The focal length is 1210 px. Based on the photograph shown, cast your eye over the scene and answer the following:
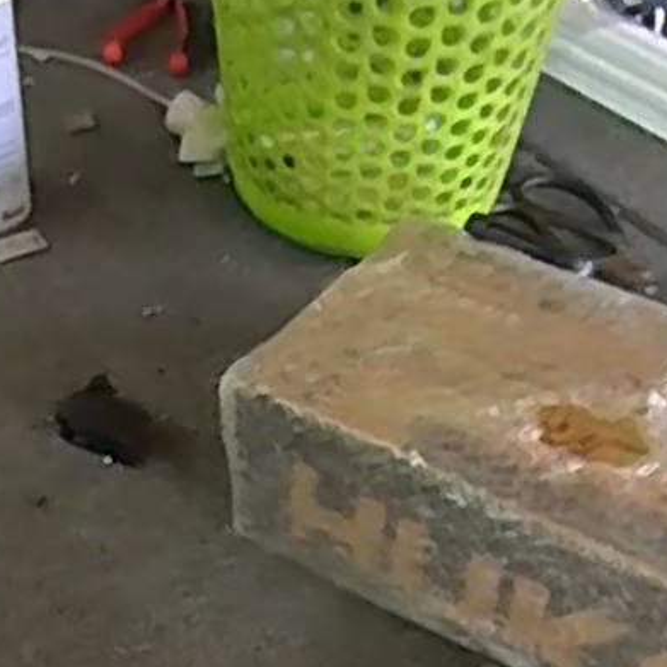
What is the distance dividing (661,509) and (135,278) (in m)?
0.408

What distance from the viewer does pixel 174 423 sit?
68.6 cm

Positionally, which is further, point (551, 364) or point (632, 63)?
point (632, 63)

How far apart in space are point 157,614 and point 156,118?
0.468 meters

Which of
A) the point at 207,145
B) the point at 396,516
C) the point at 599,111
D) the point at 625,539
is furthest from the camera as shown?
the point at 599,111

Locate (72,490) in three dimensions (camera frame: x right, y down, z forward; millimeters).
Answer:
(-139, 84, 638)

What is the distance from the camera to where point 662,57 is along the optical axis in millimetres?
1064

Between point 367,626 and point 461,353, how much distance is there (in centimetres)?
14.1

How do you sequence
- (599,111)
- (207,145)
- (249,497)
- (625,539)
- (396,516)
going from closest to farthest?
(625,539) < (396,516) < (249,497) < (207,145) < (599,111)

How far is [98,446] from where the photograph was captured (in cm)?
65.9

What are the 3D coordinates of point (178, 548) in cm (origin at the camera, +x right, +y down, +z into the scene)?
(-8.0, 11.0, 61.2)

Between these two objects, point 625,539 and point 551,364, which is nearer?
point 625,539

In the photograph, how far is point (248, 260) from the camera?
821 mm

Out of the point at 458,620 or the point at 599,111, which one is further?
the point at 599,111

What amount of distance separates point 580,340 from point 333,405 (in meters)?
0.127

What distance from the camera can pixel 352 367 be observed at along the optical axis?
559 mm

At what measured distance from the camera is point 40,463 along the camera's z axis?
2.135ft

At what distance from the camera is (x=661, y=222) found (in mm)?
900

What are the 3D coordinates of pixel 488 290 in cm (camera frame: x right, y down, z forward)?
(7.7, -2.0, 60.8)

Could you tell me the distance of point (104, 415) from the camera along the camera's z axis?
671 millimetres

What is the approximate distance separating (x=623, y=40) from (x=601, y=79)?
6.5 centimetres

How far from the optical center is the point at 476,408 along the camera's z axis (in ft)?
1.751

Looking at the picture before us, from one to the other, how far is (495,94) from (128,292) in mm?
257
